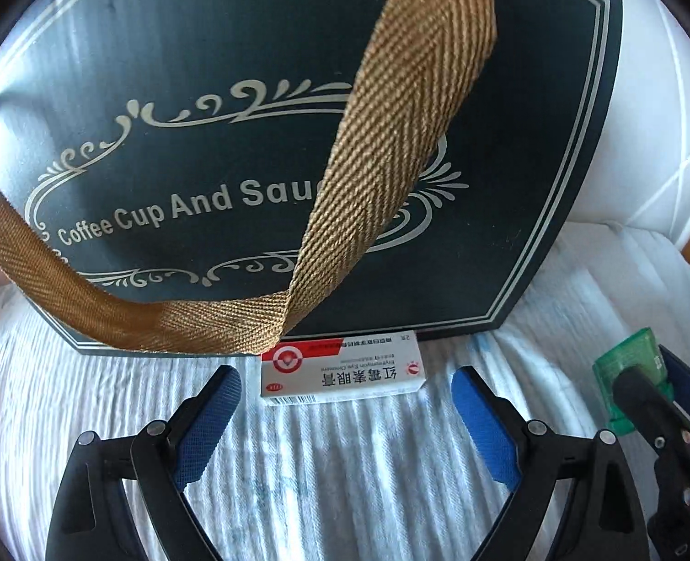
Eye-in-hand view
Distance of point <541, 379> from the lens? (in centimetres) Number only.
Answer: 11.9
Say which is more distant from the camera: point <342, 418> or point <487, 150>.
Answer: point <342, 418>
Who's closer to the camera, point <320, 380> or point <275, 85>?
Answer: point <275, 85>
